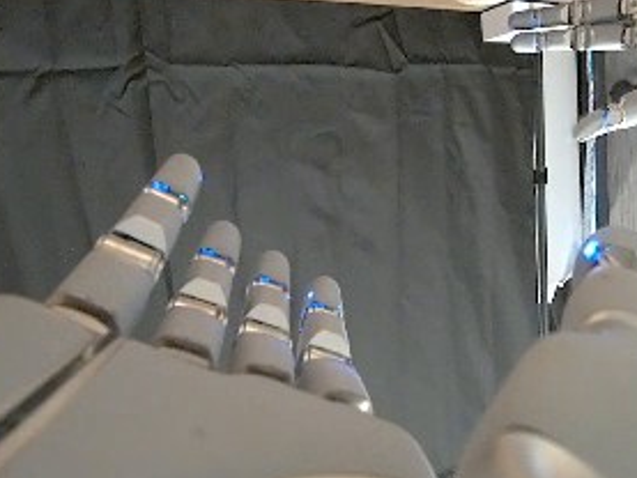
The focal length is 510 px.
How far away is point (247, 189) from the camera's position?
0.784 meters

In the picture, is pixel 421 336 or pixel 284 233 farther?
pixel 421 336

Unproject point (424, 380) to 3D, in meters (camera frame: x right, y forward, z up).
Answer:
(0.211, 0.975, -0.257)

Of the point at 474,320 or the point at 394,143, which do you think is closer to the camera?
the point at 394,143

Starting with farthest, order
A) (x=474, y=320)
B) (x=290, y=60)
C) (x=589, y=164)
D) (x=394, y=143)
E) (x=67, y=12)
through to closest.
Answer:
(x=589, y=164) > (x=474, y=320) > (x=394, y=143) > (x=290, y=60) > (x=67, y=12)

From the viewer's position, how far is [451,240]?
95.4cm

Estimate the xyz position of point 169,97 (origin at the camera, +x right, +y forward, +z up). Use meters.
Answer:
(-0.198, 0.715, 0.176)

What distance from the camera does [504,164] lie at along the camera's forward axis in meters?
0.976

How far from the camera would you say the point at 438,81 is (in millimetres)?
890

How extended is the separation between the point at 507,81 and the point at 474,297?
39.2 cm

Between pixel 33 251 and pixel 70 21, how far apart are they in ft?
0.869

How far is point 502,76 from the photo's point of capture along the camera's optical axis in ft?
3.101

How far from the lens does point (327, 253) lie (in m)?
0.857

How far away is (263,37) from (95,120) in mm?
254

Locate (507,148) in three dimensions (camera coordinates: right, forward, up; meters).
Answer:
(0.374, 0.972, 0.164)

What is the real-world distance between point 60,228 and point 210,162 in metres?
0.207

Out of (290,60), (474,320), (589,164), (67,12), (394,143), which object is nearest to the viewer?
(67,12)

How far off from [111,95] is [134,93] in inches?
1.09

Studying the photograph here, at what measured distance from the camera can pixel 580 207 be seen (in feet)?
6.426

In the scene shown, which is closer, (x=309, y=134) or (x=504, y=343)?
(x=309, y=134)

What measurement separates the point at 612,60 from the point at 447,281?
4.700ft

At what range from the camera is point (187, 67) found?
0.719 m

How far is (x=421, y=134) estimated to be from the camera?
35.20 inches
